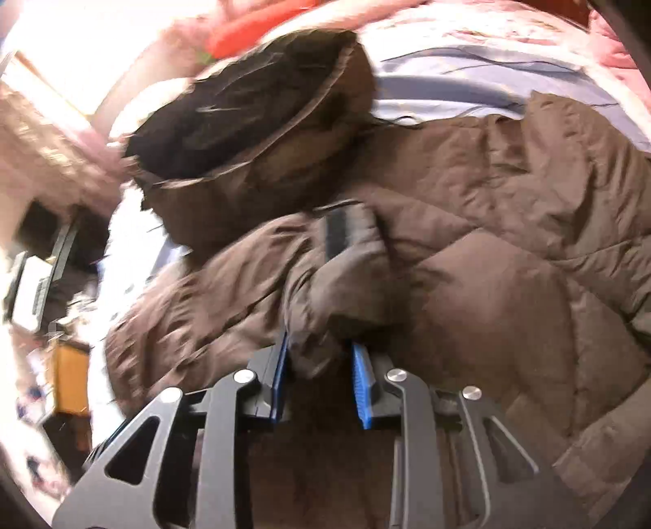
**Question:** Assess if the spot at [186, 122] is at a larger distance from the camera than the spot at [502, 201].
**Answer:** yes

**Question:** How much distance separates the camera from the spot at [247, 186] in mm?
**Answer:** 216 mm

**Question:** How far is the spot at [247, 186] from the spot at [163, 140] in mm?
**Answer:** 161 mm

**Question:** The spot at [245, 418] and the spot at [450, 177]: which one is nearer to the camera?
**Answer:** the spot at [245, 418]

**Question:** What's the z-distance of the spot at [163, 140] from the camera in mm?
**Answer:** 245 mm

**Question:** Straight-line distance, the spot at [376, 352] to the spot at [502, 201] in mm?
**Answer:** 171 mm

